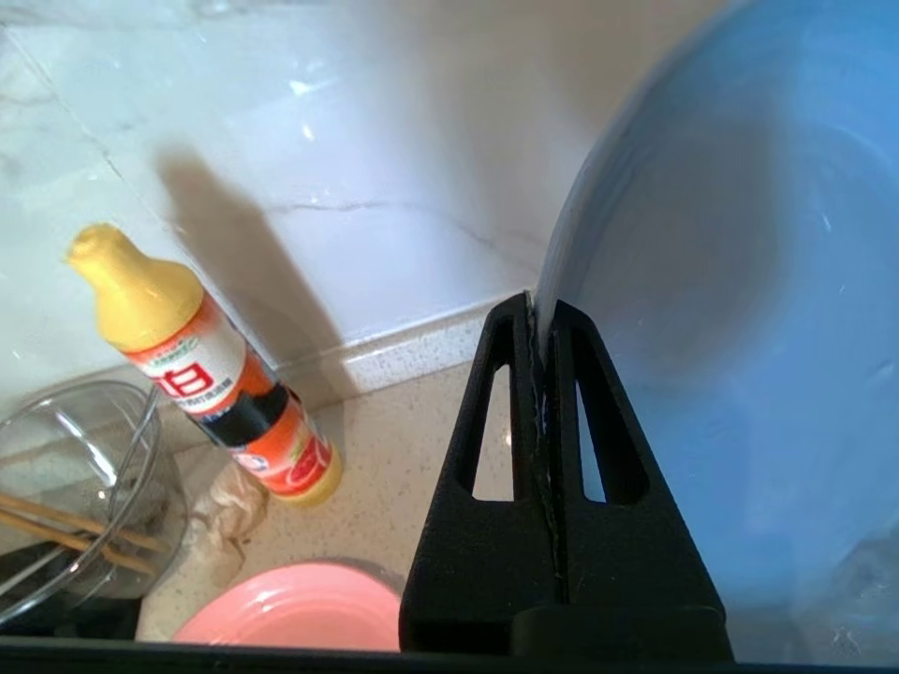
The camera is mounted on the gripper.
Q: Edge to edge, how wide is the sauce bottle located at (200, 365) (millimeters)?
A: Somewhere near 50mm.
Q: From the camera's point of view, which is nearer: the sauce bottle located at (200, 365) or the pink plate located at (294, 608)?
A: That would be the sauce bottle.
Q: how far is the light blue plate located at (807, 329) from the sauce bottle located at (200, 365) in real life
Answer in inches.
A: It's about 10.9in.
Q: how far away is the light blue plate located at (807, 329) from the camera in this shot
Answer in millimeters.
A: Approximately 181mm.
